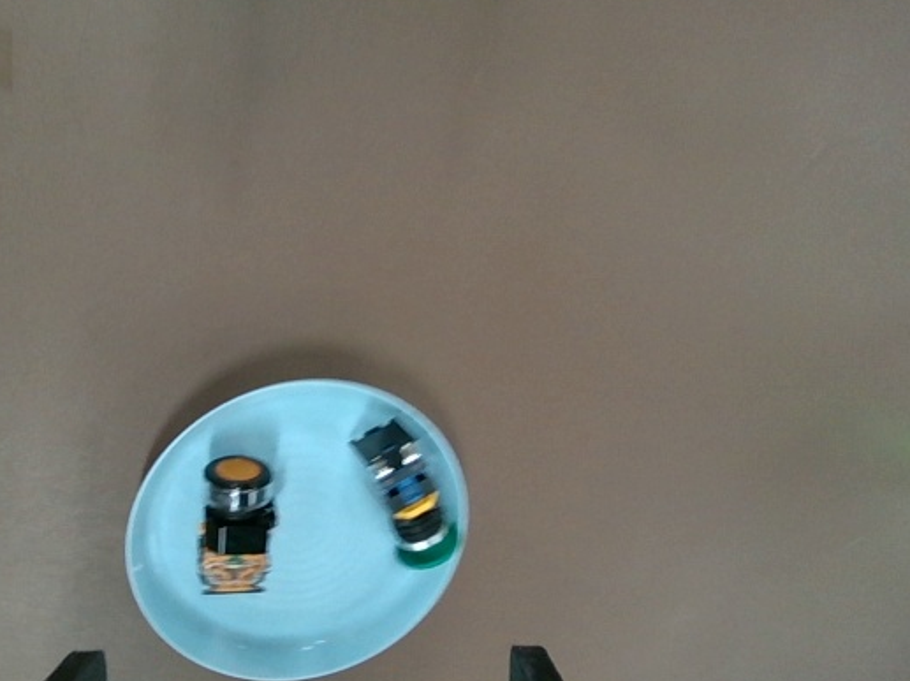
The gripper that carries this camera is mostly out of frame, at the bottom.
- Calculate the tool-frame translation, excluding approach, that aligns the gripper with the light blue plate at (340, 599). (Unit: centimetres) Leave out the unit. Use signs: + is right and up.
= (0.1, -7.6)
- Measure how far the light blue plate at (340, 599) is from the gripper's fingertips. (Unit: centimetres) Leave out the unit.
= 25.1
